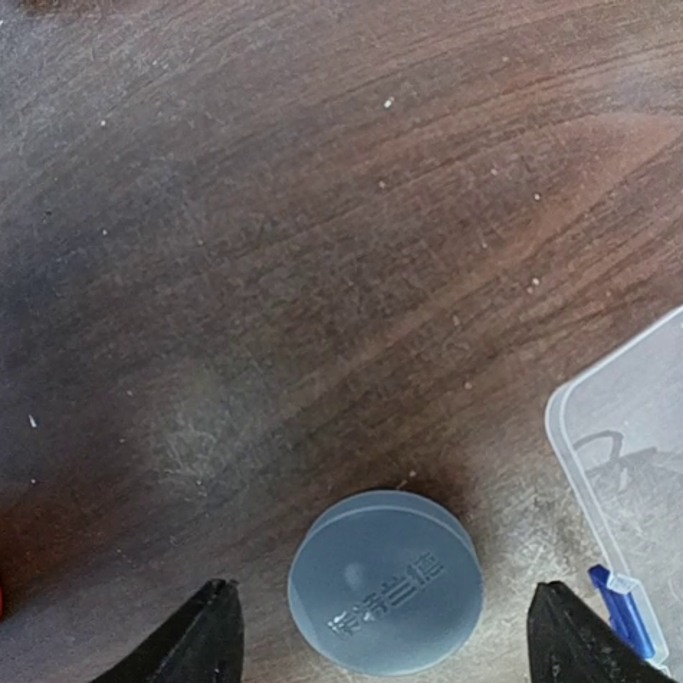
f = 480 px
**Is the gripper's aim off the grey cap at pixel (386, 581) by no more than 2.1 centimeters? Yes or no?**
Yes

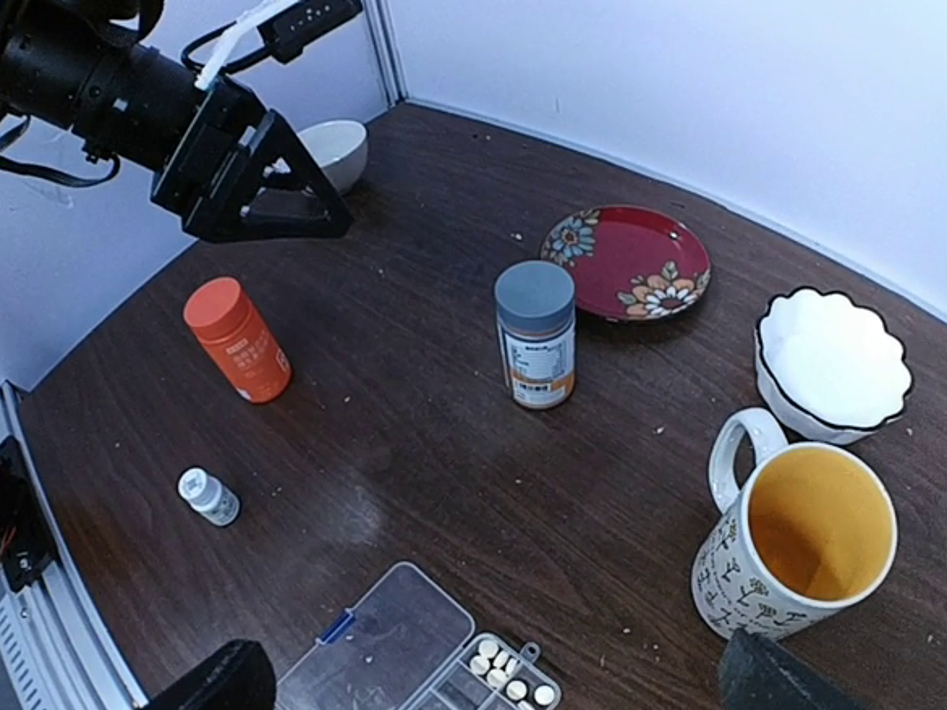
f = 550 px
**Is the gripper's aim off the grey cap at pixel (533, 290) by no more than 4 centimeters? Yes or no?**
Yes

